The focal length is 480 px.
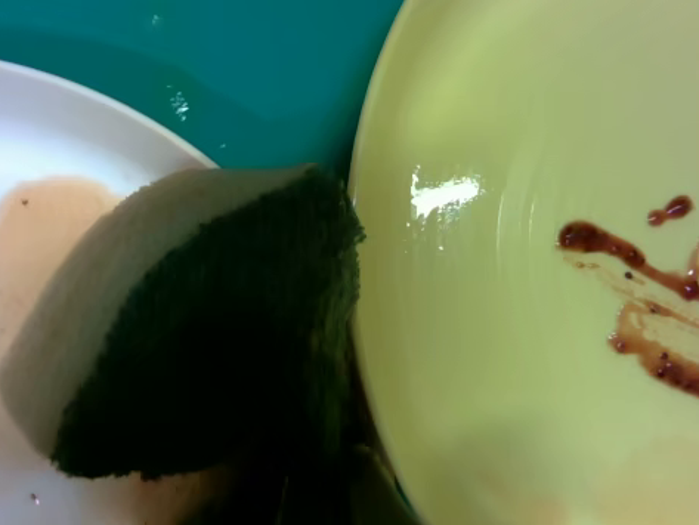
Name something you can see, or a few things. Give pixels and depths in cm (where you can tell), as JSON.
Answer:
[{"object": "dark green sponge", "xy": [200, 330]}, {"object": "yellow-green plate", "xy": [512, 190], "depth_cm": 11.2}]

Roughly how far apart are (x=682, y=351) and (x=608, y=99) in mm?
60

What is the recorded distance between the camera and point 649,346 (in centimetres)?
11.5

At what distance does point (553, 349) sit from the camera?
0.366 ft

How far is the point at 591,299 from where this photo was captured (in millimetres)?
113

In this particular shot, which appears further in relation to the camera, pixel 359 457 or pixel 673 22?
pixel 673 22

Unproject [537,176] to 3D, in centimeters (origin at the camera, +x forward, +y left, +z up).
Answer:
(11.3, -4.3, 2.0)

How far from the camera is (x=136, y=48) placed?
4.19 inches

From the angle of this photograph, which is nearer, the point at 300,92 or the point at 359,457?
the point at 359,457

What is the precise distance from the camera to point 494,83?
11.2 centimetres

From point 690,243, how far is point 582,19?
5.8 centimetres

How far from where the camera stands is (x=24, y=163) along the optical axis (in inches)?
4.03

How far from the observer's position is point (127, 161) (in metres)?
0.102

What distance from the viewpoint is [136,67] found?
10.6cm

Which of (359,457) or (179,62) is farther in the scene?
(179,62)

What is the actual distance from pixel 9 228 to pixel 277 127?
66 mm

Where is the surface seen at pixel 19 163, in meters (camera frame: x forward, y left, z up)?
(0.102, 0.074, 0.022)

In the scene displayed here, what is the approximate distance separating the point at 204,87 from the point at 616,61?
97 mm
